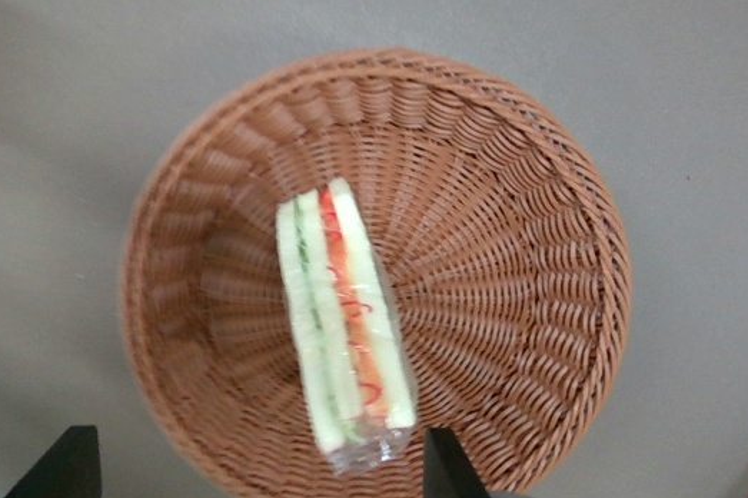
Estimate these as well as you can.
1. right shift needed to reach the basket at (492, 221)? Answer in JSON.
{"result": true}
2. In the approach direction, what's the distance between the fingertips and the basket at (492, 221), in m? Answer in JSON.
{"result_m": 0.189}
